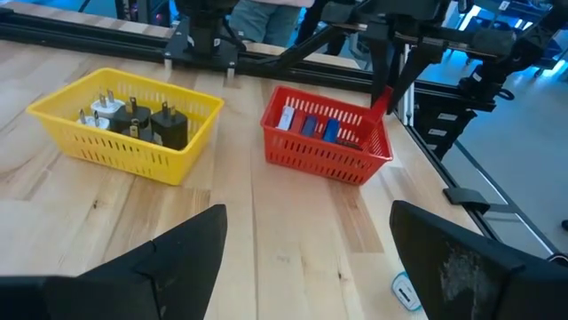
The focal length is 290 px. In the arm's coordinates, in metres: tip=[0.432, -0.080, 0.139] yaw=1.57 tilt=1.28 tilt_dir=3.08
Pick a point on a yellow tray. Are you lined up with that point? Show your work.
Yellow tray: at (124, 120)
Going straight down, the gripper lands: below the picture
Gap right in the picture: about -0.163 m
Gap up in the picture: about 0.186 m
Picture right, in the arm's axes = (cos(yaw), sin(yaw)) = (cos(1.57), sin(1.57)) = (0.001, 1.000)
Picture up, in the arm's axes = (-sin(yaw), cos(yaw)) = (-1.000, 0.001)
Move = gap right * picture right + gap up * picture up = -0.163 * (0.001, 1.000) + 0.186 * (-1.000, 0.001) = (-0.186, -0.163) m
New position = tip + move = (0.432, -0.080) + (-0.186, -0.163) = (0.246, -0.243) m
Length of the move = sqrt((-0.186)^2 + (-0.163)^2) = 0.247 m
Lined up (within 0.02 m)? 0.247 >= 0.02, so no
